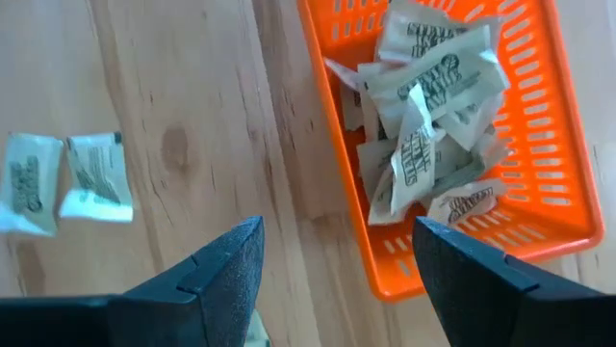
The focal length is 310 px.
sensor-to-orange bin at (539, 206) distance: 17.0 cm.
the spot at pixel (592, 209) or the spot at pixel (338, 249) in front: The spot at pixel (592, 209).
nearer of the spot at pixel (379, 41) and the spot at pixel (208, 228): The spot at pixel (379, 41).
distance camera to the spot at pixel (301, 322): 20.1 cm.
camera depth of the spot at pixel (192, 86): 19.6 cm.
camera range to the spot at pixel (361, 281): 20.2 cm.
